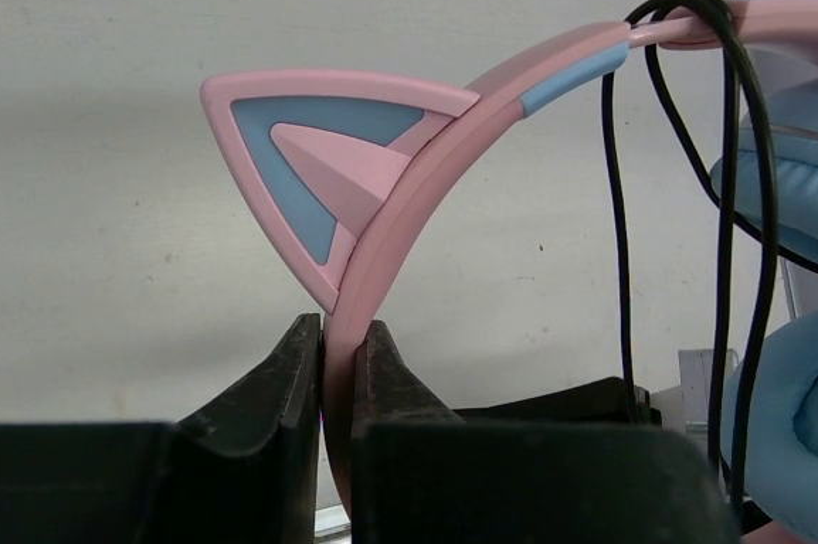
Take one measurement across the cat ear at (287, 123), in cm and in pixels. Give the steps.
Physical size: about 3.9 cm
Edges: (219, 76), (389, 194)
Size in pixels = sqrt((389 - 219)^2 + (194 - 76)^2) = 207 px
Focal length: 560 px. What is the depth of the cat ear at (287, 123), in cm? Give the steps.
Depth = focal length * physical size / size in pixels = 560 * 3.9 / 207 = 10.6 cm
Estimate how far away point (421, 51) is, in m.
0.492
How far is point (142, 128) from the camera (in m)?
0.406
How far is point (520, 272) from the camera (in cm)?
50.5
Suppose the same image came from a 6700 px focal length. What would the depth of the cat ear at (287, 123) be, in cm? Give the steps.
Depth = focal length * physical size / size in pixels = 6700 * 3.9 / 207 = 126.2 cm
